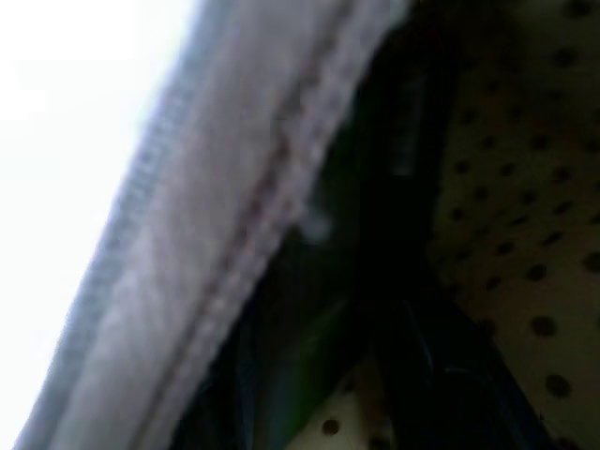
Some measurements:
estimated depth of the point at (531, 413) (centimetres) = 4.7
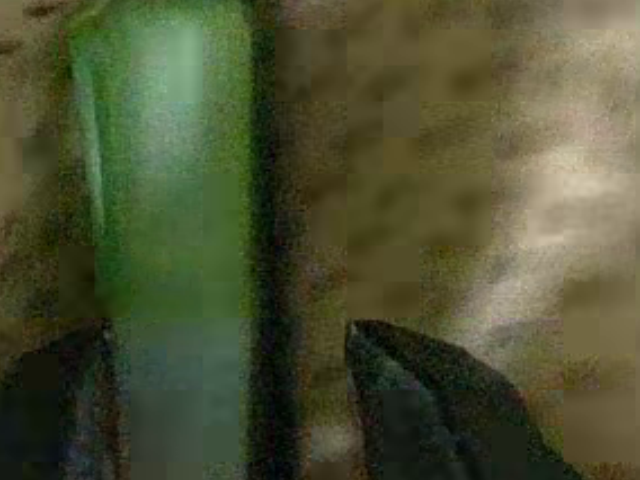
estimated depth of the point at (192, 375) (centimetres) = 10.7
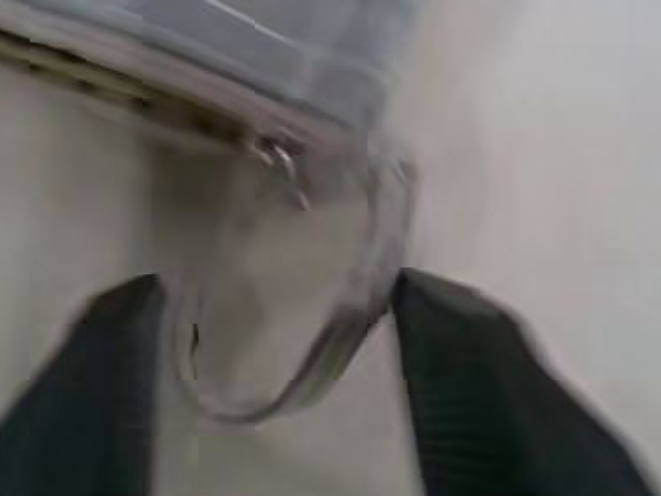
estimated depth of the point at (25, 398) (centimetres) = 6.7
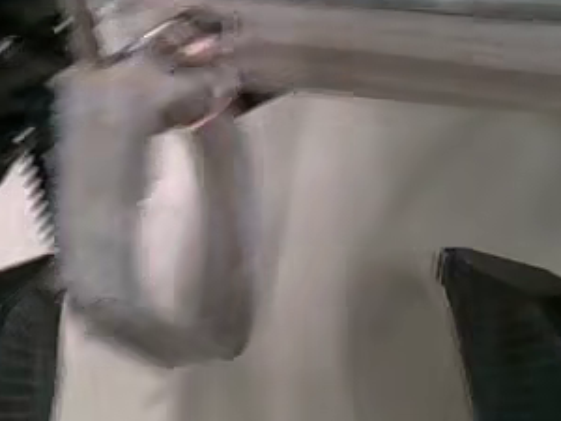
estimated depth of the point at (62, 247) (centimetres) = 8.5
